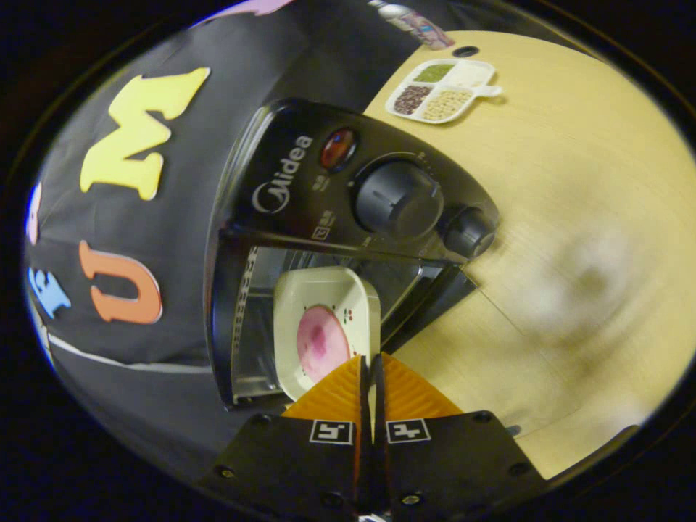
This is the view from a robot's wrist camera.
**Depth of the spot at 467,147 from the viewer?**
about 19.5 cm

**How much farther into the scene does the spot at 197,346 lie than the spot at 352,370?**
about 43.0 cm

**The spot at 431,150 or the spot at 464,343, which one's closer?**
the spot at 431,150

